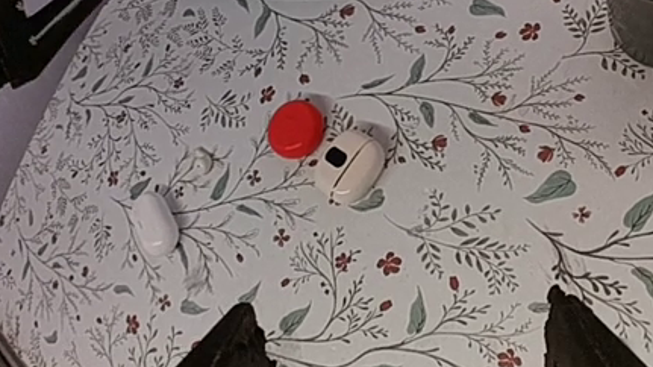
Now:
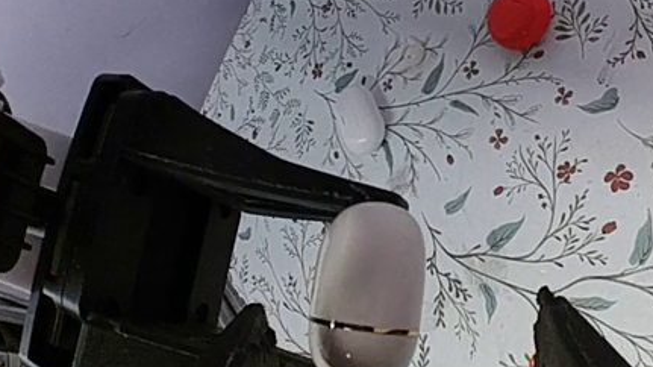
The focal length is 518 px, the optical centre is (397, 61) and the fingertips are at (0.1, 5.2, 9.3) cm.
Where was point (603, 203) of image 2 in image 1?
[378, 286]
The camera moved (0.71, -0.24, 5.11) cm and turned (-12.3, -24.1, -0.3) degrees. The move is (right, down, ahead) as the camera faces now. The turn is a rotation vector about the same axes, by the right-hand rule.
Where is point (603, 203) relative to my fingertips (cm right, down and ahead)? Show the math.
In image 1: (378, 286)
Lens distortion: too large to triangulate
Estimated depth ≈ 28.0 cm
Right of the camera ≈ 12.1 cm
Down from the camera ≈ 8.3 cm
From the fingertips = (right, down, depth) − fingertips = (12.1, 8.3, 28.0) − (0.1, 5.2, 9.3) = (12.0, 3.1, 18.7) cm
If I closed now, would that point be between the fingertips? no
